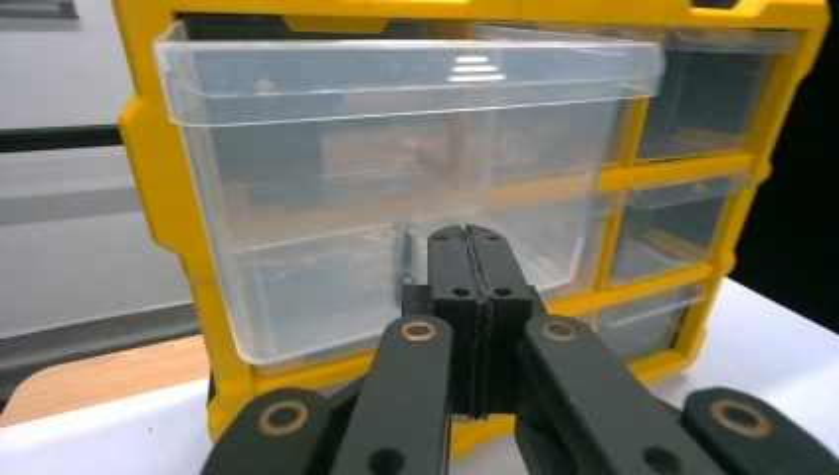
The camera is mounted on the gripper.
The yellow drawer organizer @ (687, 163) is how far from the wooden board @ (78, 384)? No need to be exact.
56 centimeters

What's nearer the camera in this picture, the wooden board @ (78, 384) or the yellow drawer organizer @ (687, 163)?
the yellow drawer organizer

